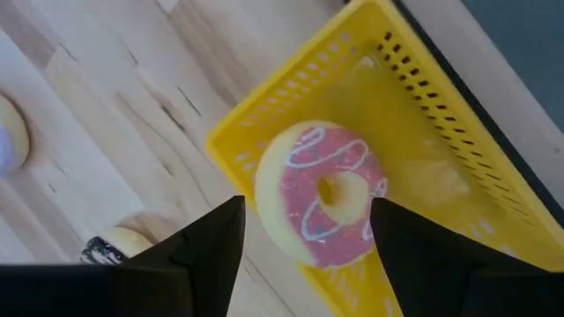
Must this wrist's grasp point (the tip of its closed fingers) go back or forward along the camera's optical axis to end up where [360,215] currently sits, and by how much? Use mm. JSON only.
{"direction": "forward", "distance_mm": 38}

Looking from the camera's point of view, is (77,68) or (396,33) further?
(77,68)

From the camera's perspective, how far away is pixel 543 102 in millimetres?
157

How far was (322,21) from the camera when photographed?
0.593 ft

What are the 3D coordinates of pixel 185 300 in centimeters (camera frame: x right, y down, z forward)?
(-1.9, 2.8, 5.6)

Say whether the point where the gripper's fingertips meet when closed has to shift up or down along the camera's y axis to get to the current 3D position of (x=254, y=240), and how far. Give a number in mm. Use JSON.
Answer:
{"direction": "down", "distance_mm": 47}

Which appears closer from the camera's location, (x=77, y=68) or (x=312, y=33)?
(x=312, y=33)

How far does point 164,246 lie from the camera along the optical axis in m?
0.07

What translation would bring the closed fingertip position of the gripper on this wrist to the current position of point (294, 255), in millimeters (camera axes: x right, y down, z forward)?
(-4, 30, 36)

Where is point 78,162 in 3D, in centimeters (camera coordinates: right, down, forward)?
(-19.3, 0.2, 26.8)

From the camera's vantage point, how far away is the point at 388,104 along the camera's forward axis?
0.18 m

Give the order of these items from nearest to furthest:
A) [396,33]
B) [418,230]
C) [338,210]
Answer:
[418,230], [396,33], [338,210]

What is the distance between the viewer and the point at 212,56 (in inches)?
8.12

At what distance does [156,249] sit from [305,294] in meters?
0.20

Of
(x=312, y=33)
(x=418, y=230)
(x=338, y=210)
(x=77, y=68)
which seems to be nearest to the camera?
(x=418, y=230)

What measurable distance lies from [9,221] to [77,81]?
20.4 centimetres

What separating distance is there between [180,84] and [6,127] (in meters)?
0.17

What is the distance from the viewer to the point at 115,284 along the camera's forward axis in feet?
0.12

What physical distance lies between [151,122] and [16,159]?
147 millimetres

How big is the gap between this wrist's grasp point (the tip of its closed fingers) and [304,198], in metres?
0.03

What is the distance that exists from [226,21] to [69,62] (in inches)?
6.02

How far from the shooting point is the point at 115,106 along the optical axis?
24.1cm

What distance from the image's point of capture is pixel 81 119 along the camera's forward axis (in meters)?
0.25

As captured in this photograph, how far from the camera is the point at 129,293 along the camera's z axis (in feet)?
0.13

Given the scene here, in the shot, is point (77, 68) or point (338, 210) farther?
point (77, 68)

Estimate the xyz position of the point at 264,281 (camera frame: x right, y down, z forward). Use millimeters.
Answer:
(-15, 102, 241)

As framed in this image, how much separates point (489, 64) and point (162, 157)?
23.8 cm
